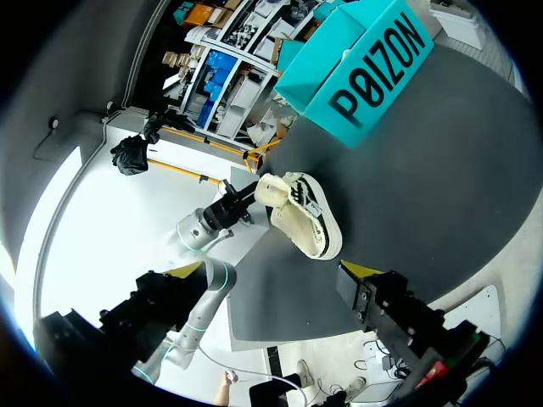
Prompt: Out of the spot at (x=293, y=112) and the spot at (x=379, y=213), which is closer in?
(A) the spot at (x=379, y=213)
(B) the spot at (x=293, y=112)
Response: (A)

Prompt: Out of the spot at (x=367, y=176) and the spot at (x=211, y=348), which is closer in?
(A) the spot at (x=367, y=176)
(B) the spot at (x=211, y=348)
Response: (A)

Prompt: Out of the spot at (x=417, y=197) and the spot at (x=206, y=212), which is closer in?
(A) the spot at (x=417, y=197)
(B) the spot at (x=206, y=212)
Response: (A)

